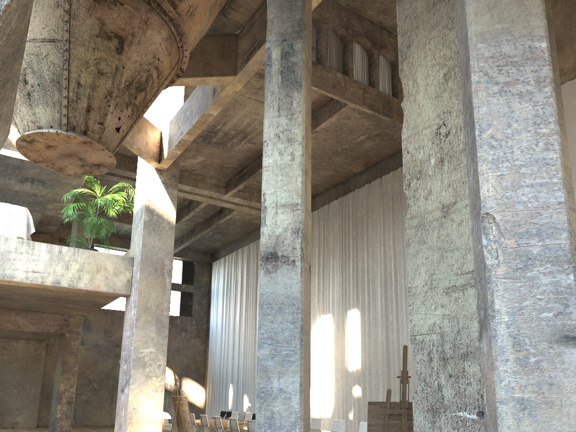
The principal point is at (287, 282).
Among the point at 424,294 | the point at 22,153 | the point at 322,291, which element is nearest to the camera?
the point at 424,294

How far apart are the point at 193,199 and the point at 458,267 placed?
717 inches

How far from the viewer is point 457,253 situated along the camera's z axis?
120 inches

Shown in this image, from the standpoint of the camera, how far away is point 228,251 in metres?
26.3

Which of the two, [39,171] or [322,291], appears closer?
[39,171]

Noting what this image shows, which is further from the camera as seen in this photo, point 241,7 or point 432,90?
point 241,7

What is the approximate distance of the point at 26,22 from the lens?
177cm

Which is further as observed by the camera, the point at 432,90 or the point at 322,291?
the point at 322,291

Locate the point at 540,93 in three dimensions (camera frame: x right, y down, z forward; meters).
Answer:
(1.05, -0.79, 2.06)

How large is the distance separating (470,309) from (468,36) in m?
1.47

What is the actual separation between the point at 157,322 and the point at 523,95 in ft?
24.9

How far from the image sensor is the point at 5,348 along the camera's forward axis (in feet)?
71.1

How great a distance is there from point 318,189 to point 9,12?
59.0 feet

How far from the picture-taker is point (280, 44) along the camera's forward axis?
394cm

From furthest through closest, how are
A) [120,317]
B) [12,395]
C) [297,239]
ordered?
[120,317] → [12,395] → [297,239]

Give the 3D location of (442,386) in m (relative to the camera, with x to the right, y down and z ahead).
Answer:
(0.94, 0.63, 3.01)

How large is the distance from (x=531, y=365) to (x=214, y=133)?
47.6 feet

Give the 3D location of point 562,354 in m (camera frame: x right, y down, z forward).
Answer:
(1.02, 0.27, 1.83)

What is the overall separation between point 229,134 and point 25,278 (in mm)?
8752

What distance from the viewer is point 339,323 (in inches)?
681

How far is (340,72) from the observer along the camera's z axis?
12.9 m

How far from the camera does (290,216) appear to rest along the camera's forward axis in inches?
142

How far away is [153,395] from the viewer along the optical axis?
334 inches
